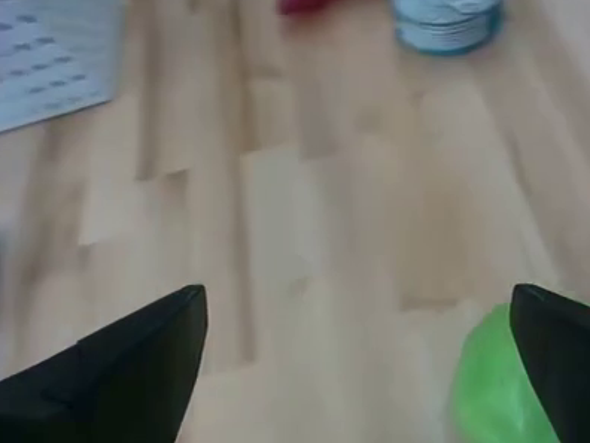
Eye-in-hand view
Query: What's the straight distance from the spot at (100,211) over to the spot at (158,121)?
Options: 0.046 m | 0.024 m | 0.088 m
Result: 0.088 m
Query: Determine whether the spot at (480,266) is positioned at a distance of less than 0.2 m from the camera.
Options: No | Yes
Result: No
Query: If you stretched a string from the spot at (124,57) straight to the spot at (332,94), how long would it be?
Options: 0.217 m | 0.468 m | 1.013 m
Result: 0.217 m
Query: The spot at (581,440) to the spot at (280,282), how far?
Options: 0.364 m | 0.569 m | 0.233 m | 0.888 m
Result: 0.233 m
Query: The spot at (100,211) farther than the spot at (280,282) by?
Options: 0.140 m | 0.017 m | 0.069 m | 0.034 m
Result: 0.069 m
Query: What's the distance to the spot at (332,94) from the camera position?
Options: 0.239 m | 0.368 m
Result: 0.368 m
Query: the depth at the spot at (158,121)?
Options: 0.221 m | 0.405 m
Result: 0.405 m
